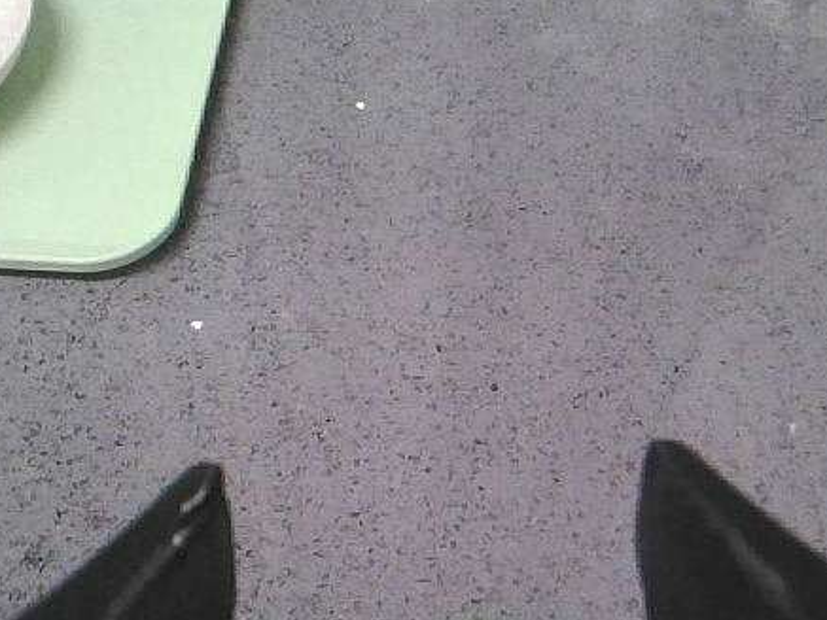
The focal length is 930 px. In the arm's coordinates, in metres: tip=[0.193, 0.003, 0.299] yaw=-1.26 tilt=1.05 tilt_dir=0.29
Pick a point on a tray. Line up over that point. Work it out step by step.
Tray: at (63, 176)
Spot straight below the gripper: below the picture
Gap right in the picture ~ -0.155 m
Gap up in the picture ~ 0.238 m
Picture right, in the arm's axes = (cos(yaw), sin(yaw)) = (cos(-1.26), sin(-1.26)) = (0.306, -0.952)
Picture up, in the arm's axes = (-sin(yaw), cos(yaw)) = (0.952, 0.306)
Move = gap right * picture right + gap up * picture up = -0.155 * (0.306, -0.952) + 0.238 * (0.952, 0.306) = (0.179, 0.220) m
New position = tip + move = (0.193, 0.003) + (0.179, 0.220) = (0.372, 0.223) m
Distance to move = sqrt(0.179**2 + 0.220**2) = 0.284 m
Lined up already (within 0.02 m)? 0.284 >= 0.02, so no
